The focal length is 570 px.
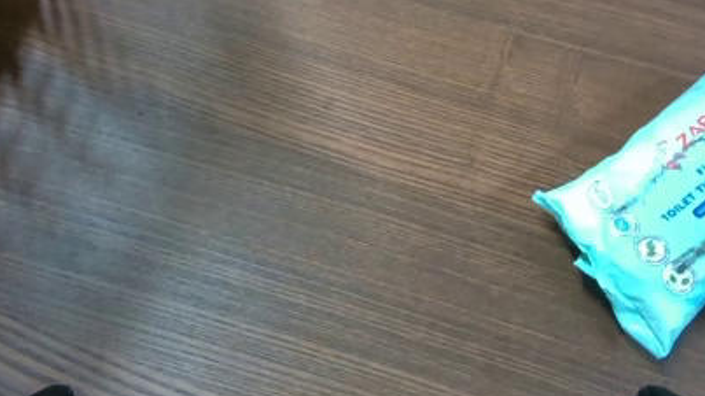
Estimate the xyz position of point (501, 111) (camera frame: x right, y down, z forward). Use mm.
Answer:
(76, -44, 290)

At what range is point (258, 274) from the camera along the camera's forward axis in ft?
0.86

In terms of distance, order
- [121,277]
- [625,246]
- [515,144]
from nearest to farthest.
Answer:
[625,246] < [121,277] < [515,144]

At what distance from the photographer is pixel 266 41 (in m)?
0.30

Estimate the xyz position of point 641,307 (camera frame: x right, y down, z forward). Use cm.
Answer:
(12.1, 4.6, 23.3)

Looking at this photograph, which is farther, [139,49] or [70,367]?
[139,49]

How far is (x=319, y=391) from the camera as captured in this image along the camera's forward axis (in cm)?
24.4

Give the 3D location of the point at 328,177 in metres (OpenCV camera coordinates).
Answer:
(-0.012, -0.010, 0.278)

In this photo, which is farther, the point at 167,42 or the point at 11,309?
the point at 167,42

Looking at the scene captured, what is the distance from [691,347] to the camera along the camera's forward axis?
249 mm

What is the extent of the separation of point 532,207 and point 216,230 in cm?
15.2

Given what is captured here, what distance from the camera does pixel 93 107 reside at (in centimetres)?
29.0

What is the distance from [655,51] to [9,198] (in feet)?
1.11

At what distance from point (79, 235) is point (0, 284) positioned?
40 millimetres

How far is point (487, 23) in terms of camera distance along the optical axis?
0.31m

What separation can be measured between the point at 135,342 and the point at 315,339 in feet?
0.26

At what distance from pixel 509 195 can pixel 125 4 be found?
22.8 cm

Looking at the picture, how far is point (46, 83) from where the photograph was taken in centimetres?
29.5

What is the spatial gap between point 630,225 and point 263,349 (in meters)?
0.17

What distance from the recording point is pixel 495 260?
0.865 feet

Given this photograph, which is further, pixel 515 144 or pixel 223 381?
pixel 515 144

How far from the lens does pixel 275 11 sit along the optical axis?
1.017 feet

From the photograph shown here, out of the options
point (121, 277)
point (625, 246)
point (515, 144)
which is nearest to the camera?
point (625, 246)
